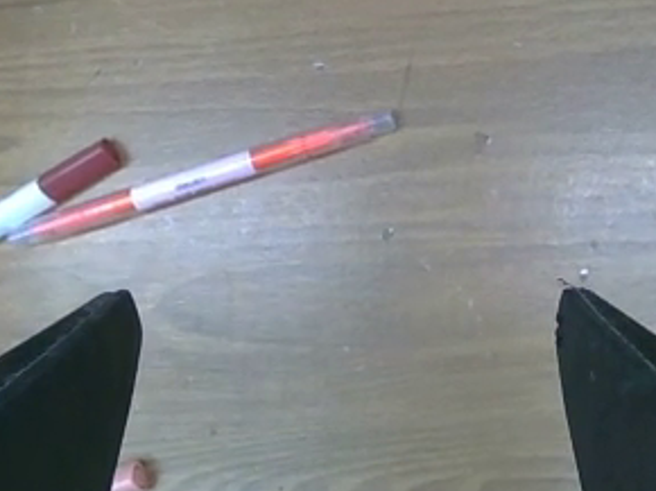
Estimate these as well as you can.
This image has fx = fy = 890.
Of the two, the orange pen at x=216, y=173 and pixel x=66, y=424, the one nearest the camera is pixel x=66, y=424.
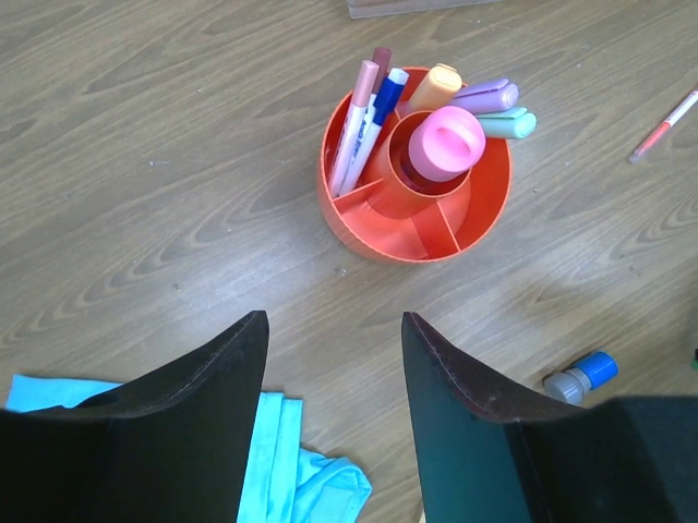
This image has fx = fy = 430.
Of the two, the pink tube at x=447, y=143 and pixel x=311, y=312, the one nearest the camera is the pink tube at x=447, y=143.
